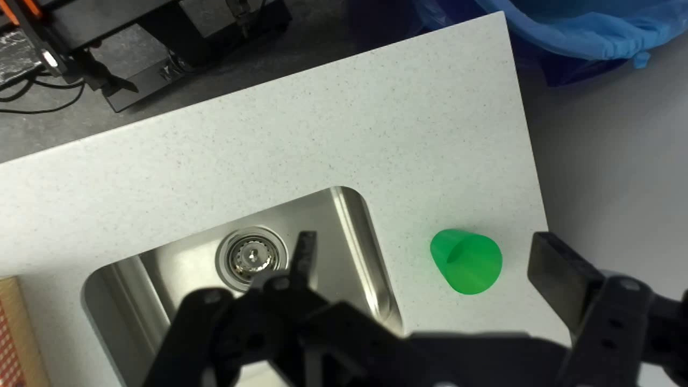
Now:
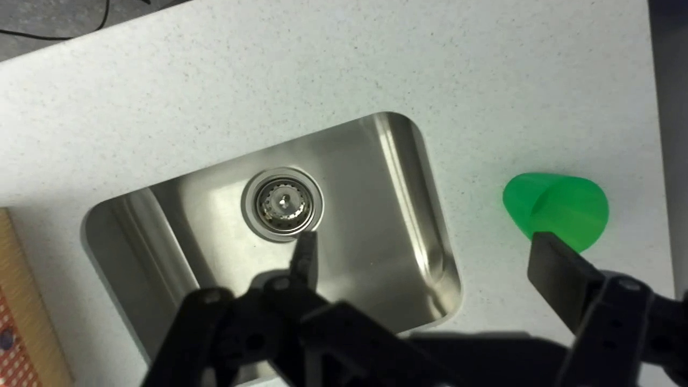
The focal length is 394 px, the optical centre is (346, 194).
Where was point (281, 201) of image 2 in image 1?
[251, 255]
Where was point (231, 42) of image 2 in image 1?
[216, 137]
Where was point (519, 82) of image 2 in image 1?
[436, 162]
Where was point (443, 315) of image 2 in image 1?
hidden
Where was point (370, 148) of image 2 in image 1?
[326, 208]
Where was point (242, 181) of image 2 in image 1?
[216, 241]
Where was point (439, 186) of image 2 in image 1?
[381, 242]
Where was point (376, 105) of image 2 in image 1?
[329, 181]
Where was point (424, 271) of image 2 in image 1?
[375, 311]
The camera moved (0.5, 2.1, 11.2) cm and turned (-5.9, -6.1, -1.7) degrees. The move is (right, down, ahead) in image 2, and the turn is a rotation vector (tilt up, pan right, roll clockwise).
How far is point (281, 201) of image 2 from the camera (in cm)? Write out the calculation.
In image 1: (251, 255)
Lens distortion: small
Corrected for the turn = (251, 255) rotated by (5.9, 6.1, 1.7) degrees = (294, 211)
Disparity in x = 294 - 281 = 13 px
Pixels from centre = 294 - 346 = -52 px
Depth = (focal length · move right - pixels from centre · move ahead) / disparity = (394 · 0.5 - (-52) · 11.2) / 13 = (197 - (-582.4)) / 13 = 779.4 / 13 = 60.0 cm
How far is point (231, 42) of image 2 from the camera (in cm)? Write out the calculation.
In image 1: (216, 137)
Lens distortion: small
Corrected for the turn = (216, 137) rotated by (5.9, 6.1, 1.7) degrees = (261, 94)
Disparity in y = 94 - 42 = 52 px
Pixels from centre = 94 - 194 = -100 px
Depth = (focal length · move down - pixels from centre · move ahead) / disparity = (394 · 2.1 - (-100) · 11.2) / 52 = (827.4 - (-1120)) / 52 = 1947.4 / 52 = 37.5 cm
